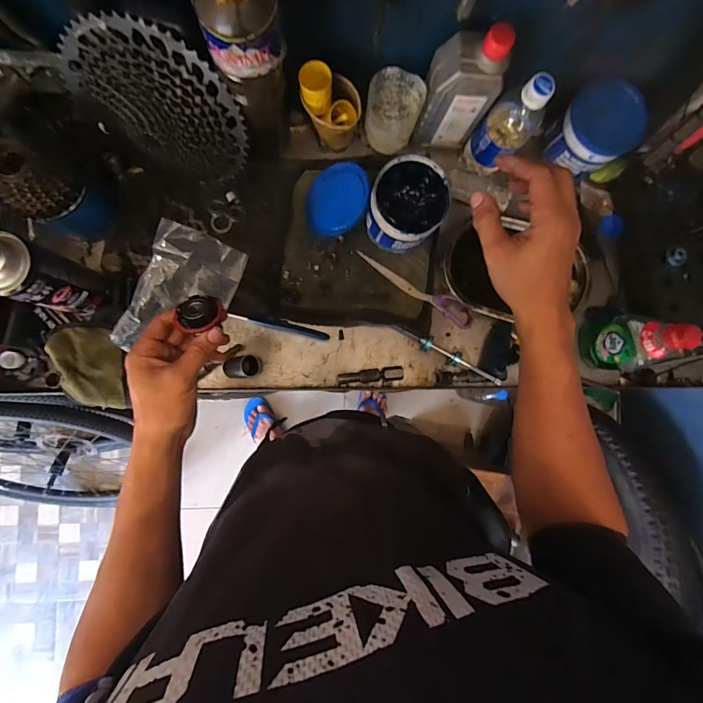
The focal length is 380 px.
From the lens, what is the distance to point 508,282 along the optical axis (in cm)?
34.9

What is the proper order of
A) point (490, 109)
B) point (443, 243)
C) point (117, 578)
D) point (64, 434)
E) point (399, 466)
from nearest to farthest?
point (117, 578) → point (399, 466) → point (490, 109) → point (443, 243) → point (64, 434)

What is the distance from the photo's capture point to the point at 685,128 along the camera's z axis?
47.6cm

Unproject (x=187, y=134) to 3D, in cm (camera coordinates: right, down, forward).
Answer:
(-19.6, -25.9, 44.8)

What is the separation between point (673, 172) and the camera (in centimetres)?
55.8

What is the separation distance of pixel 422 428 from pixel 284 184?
1.10 meters

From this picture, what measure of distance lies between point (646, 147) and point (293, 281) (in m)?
0.54

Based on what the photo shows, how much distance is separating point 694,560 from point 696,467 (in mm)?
217

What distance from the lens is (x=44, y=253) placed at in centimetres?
39.8

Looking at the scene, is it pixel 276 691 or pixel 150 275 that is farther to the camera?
pixel 150 275

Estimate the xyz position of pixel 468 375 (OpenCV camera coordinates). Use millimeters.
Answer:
(170, 34, 547)

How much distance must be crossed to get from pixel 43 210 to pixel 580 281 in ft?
2.36

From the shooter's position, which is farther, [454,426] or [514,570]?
[454,426]

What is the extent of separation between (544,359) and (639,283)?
356 millimetres

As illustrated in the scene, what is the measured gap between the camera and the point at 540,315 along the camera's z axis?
340 millimetres

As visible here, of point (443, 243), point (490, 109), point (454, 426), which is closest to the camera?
point (490, 109)

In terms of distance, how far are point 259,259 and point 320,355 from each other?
0.17 meters

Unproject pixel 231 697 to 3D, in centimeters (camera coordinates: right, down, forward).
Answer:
(-5.5, 15.8, 17.1)

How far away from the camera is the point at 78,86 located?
1.393ft

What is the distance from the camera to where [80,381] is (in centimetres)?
46.0

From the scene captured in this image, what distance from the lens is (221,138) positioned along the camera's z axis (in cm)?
46.5

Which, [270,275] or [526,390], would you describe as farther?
[270,275]

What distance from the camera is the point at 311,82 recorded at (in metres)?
0.46
